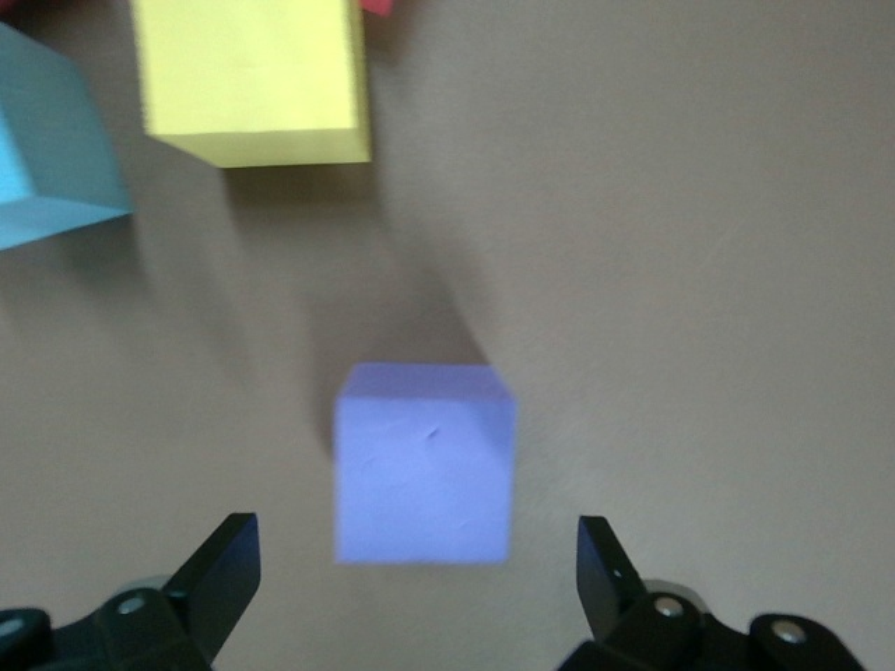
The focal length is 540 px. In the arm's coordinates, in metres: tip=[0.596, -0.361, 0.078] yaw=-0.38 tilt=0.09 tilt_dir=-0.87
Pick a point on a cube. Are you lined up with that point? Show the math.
Cube: at (424, 429)
Going straight down, the gripper lands at: (417, 514)
Offset right in the image ≈ 0.003 m
Offset up in the image ≈ 0.030 m
Image right, in the arm's axes = (cos(yaw), sin(yaw)) = (cos(-0.38), sin(-0.38)) = (0.929, -0.371)
Image up, in the arm's axes = (-sin(yaw), cos(yaw)) = (0.371, 0.929)
Move = offset right × image right + offset up × image up = 0.003 × (0.929, -0.371) + 0.030 × (0.371, 0.929) = (0.014, 0.027) m
New position = tip + move = (0.596, -0.361) + (0.014, 0.027) = (0.610, -0.334) m
Distance to move = √(0.014² + 0.027²) = 0.030 m
Lined up (within 0.02 m)? 0.030 ≥ 0.02, so no
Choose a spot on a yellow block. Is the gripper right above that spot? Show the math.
Yellow block: at (253, 83)
Going straight down, the gripper lands at: (417, 514)
Offset right in the image ≈ -0.047 m
Offset up in the image ≈ 0.141 m
Image right, in the arm's axes = (cos(yaw), sin(yaw)) = (cos(-0.38), sin(-0.38)) = (0.929, -0.371)
Image up, in the arm's axes = (-sin(yaw), cos(yaw)) = (0.371, 0.929)
Move = offset right × image right + offset up × image up = -0.047 × (0.929, -0.371) + 0.141 × (0.371, 0.929) = (0.009, 0.148) m
New position = tip + move = (0.596, -0.361) + (0.009, 0.148) = (0.605, -0.213) m
Distance to move = √(0.009² + 0.148²) = 0.148 m
Lined up (within 0.02 m)? 0.148 ≥ 0.02, so no
